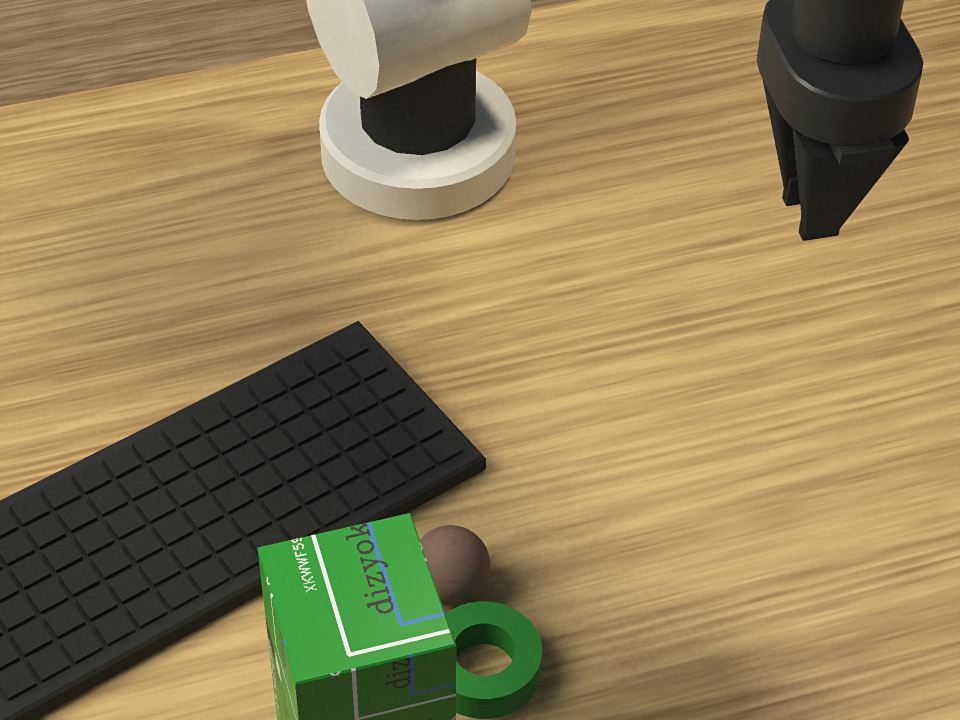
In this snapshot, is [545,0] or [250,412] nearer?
[250,412]

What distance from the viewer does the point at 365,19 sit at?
45.22 inches

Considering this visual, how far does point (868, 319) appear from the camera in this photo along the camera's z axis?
47.61 inches

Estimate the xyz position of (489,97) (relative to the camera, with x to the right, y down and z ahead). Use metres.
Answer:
(0.006, -0.171, 1.290)

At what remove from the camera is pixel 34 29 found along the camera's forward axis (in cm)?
254.0

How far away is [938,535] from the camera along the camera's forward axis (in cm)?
110.0

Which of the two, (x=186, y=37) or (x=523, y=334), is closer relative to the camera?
(x=523, y=334)

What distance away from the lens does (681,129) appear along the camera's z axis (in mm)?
1324

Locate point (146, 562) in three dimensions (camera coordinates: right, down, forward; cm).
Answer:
(-17.8, 10.8, 105.9)

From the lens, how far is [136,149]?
1.303 m

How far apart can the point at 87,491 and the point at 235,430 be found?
89 mm

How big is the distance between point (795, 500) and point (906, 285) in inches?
7.50

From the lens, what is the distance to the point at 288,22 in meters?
2.556

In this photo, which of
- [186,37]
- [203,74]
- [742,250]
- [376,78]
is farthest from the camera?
[186,37]

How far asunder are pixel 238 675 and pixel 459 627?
0.118 m

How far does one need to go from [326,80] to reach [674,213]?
0.860 ft

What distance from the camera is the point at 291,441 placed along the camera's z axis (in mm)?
1120
